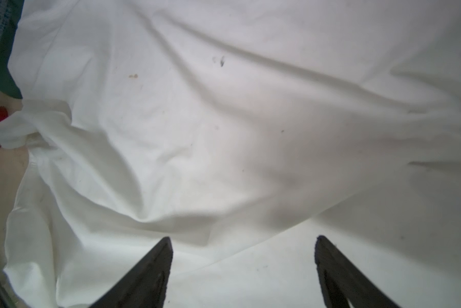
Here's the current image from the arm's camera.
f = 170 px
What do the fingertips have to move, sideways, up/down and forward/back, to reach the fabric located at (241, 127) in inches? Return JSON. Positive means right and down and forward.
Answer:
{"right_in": 0.0, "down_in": -1.3, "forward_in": 3.8}
